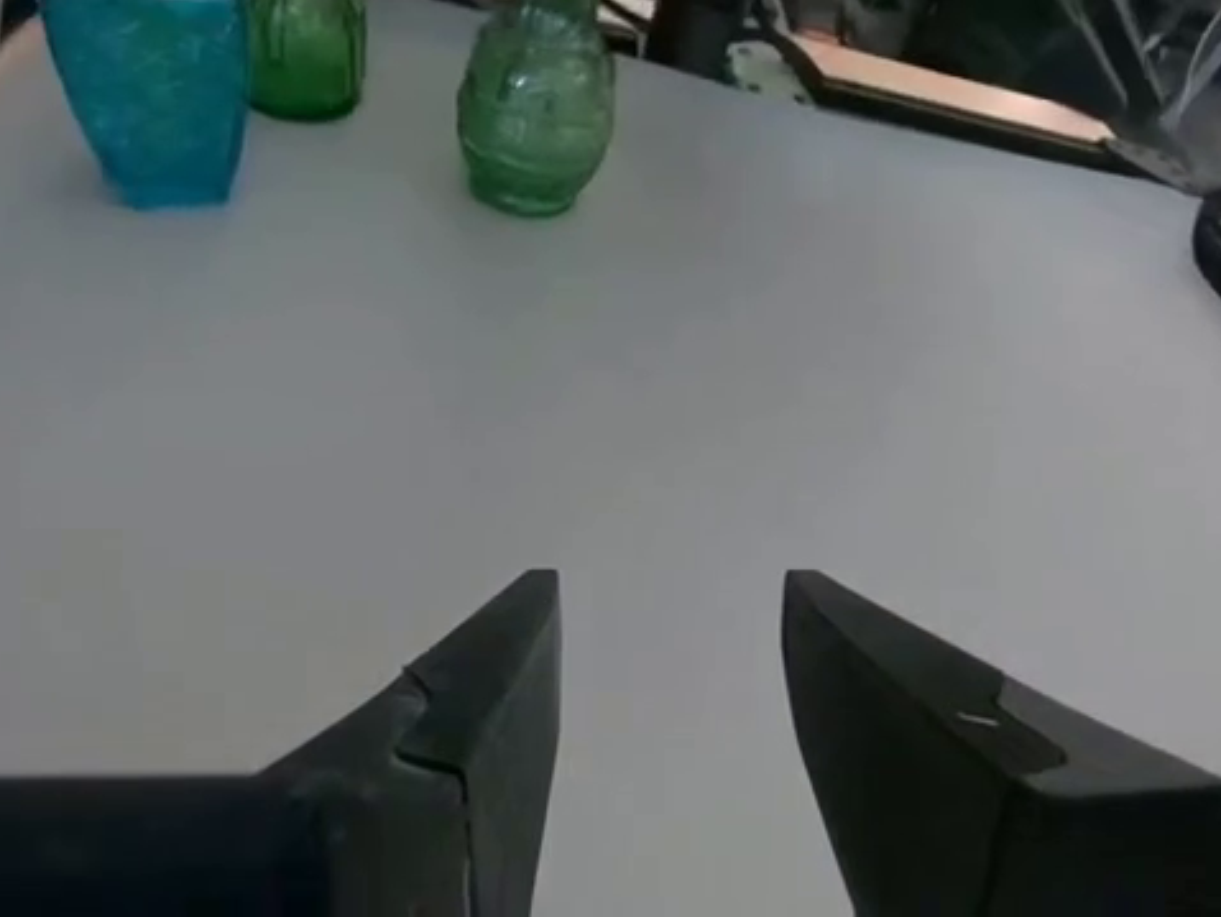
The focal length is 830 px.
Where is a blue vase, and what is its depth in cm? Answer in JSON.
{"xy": [146, 49], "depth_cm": 29.8}
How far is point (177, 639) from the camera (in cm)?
23.4
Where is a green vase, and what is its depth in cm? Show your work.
Location: (537, 85)
Opposite edges: (458, 107), (611, 107)
Apparent size = 611 - 458 = 153 px
True size: about 7.0 cm
Distance = focal length * true size / apparent size = 830 * 7.0 / 153 = 38.0 cm
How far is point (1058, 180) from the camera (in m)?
0.58
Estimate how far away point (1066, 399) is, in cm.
40.8
